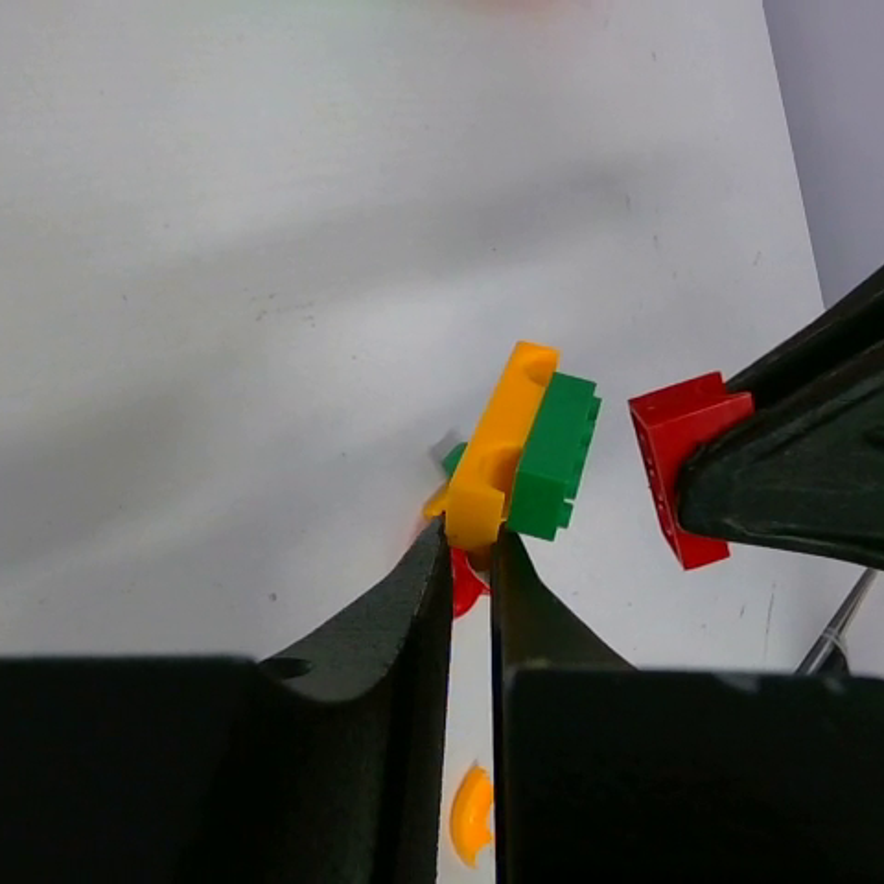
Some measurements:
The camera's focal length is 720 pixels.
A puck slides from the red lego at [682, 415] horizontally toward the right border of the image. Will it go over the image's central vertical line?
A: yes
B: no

B: no

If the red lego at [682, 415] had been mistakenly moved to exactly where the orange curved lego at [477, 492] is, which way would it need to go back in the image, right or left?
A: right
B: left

A: right

